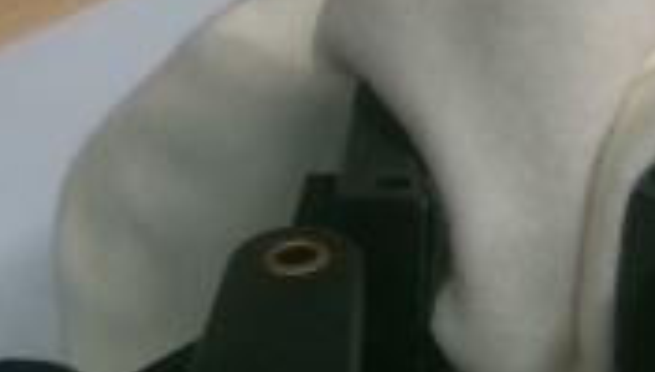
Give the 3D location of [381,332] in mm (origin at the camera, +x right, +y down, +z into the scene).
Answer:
(6, 15, 85)

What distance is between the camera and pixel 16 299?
0.29 meters

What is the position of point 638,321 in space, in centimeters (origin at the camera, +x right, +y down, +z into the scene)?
(3.2, 1.4, 8.1)

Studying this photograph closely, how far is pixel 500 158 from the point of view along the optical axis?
0.08 metres

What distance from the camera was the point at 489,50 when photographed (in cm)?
8.5

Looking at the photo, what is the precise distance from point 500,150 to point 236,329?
0.112 feet

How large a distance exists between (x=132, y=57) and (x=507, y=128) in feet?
0.92

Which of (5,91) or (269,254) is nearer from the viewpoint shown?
(269,254)

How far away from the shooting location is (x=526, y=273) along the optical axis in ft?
0.27

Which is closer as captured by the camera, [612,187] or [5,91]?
[612,187]

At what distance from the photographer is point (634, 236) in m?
0.08

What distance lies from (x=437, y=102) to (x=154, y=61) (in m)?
0.27

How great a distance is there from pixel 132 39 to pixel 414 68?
279mm

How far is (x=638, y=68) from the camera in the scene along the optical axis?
0.08 meters

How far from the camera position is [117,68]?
1.114 feet

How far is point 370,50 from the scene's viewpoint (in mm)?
94

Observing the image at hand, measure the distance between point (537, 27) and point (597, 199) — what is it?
1.9 cm

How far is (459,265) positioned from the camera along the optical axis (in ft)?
0.28

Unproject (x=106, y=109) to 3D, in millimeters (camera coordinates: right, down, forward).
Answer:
(-86, -31, 329)

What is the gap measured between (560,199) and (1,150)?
27.7 cm
